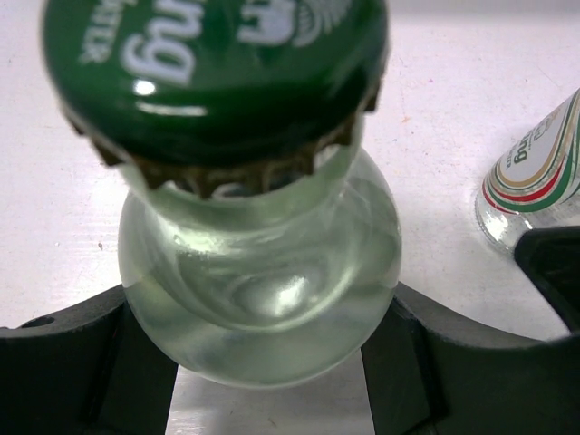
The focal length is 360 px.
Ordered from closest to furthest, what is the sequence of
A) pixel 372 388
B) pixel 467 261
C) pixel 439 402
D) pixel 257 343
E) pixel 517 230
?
pixel 439 402
pixel 257 343
pixel 372 388
pixel 517 230
pixel 467 261

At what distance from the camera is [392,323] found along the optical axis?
9.0cm

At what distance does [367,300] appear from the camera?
9.3cm

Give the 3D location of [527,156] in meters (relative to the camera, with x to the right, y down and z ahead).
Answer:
(0.109, -0.029, 0.160)

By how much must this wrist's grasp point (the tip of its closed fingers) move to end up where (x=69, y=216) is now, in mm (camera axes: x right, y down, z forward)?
(-113, -20, 42)

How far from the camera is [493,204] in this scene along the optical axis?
0.187 metres

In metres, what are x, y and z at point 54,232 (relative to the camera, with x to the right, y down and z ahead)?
(-0.124, 0.007, 0.187)

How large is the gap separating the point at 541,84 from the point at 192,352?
11.77 inches

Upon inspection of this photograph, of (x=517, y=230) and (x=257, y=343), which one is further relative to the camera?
(x=517, y=230)

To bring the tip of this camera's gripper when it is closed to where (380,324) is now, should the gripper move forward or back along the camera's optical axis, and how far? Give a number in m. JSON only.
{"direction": "back", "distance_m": 0.048}

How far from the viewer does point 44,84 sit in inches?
8.72

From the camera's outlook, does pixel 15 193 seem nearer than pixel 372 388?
No

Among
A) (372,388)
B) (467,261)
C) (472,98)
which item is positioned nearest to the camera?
(372,388)

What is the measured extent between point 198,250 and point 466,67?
0.259 m

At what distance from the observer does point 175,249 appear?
0.085m

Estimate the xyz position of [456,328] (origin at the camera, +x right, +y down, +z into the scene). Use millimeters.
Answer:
(35, 23, 74)

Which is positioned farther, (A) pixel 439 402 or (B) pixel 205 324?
(B) pixel 205 324

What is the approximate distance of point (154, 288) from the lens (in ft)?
0.295

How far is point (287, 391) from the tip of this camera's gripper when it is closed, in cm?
6.7

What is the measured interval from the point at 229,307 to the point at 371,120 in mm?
183

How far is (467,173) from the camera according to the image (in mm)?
222

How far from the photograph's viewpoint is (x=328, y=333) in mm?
89

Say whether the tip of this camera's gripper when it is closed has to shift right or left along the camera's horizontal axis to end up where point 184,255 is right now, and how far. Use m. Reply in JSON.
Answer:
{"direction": "left", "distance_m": 0.019}

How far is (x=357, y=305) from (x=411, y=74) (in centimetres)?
21.3

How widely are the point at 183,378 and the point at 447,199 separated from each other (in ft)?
0.577

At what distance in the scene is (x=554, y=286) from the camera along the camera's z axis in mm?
111

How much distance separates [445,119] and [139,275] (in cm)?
22.0
